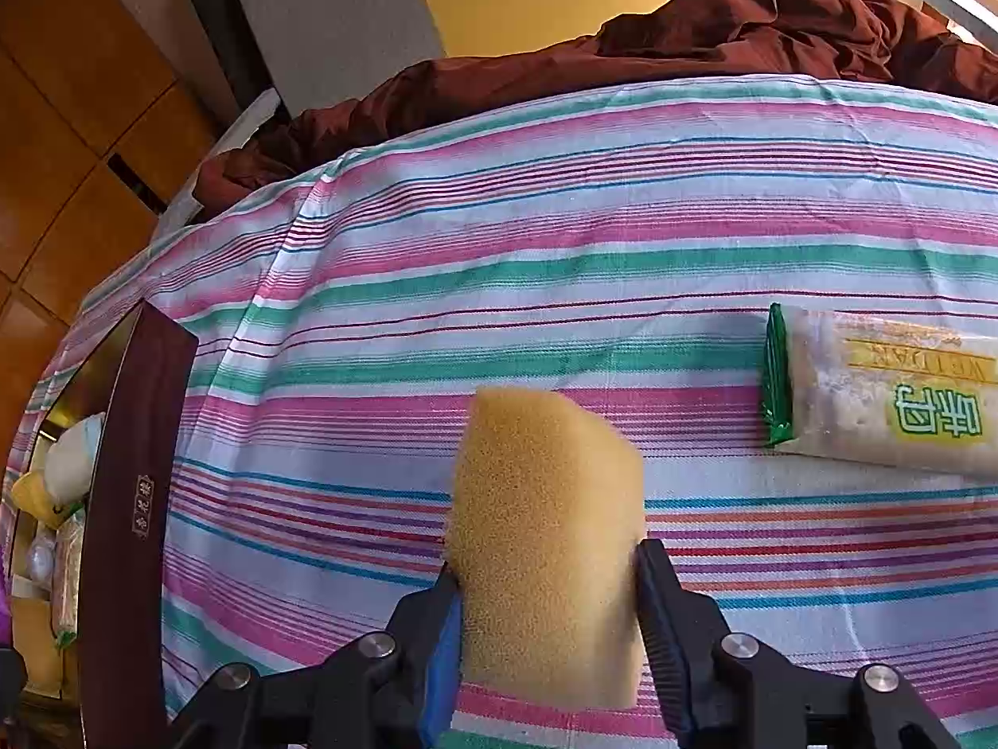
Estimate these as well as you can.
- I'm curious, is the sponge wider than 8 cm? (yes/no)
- no
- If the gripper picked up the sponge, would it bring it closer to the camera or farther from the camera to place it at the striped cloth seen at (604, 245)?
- farther
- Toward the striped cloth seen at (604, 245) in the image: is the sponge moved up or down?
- up
